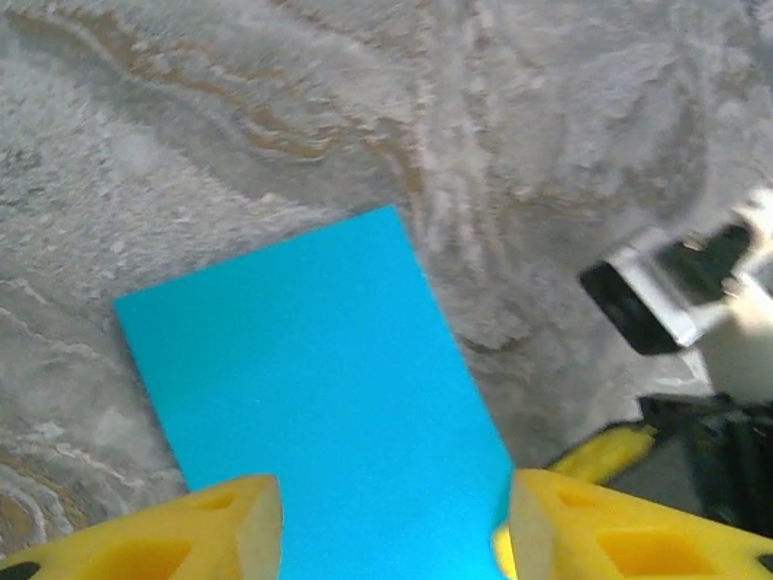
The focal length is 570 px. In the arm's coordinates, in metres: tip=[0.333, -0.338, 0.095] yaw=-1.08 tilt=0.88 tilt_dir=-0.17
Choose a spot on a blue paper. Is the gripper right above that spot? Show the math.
Blue paper: at (300, 360)
Where the gripper would land: (222, 466)
Error right in the picture ≈ 0.021 m
Error up in the picture ≈ 0.029 m
Picture right, in the arm's axes = (cos(yaw), sin(yaw)) = (cos(-1.08), sin(-1.08)) = (0.471, -0.882)
Picture up, in the arm's axes = (-sin(yaw), cos(yaw)) = (0.882, 0.471)
Move = error right · picture right + error up · picture up = 0.021 · (0.471, -0.882) + 0.029 · (0.882, 0.471) = (0.035, -0.005) m
New position = tip + move = (0.333, -0.338) + (0.035, -0.005) = (0.368, -0.343) m
Distance to move = √(0.035² + (-0.005)²) = 0.035 m
Lined up (within 0.02 m)? 0.035 ≥ 0.02, so no
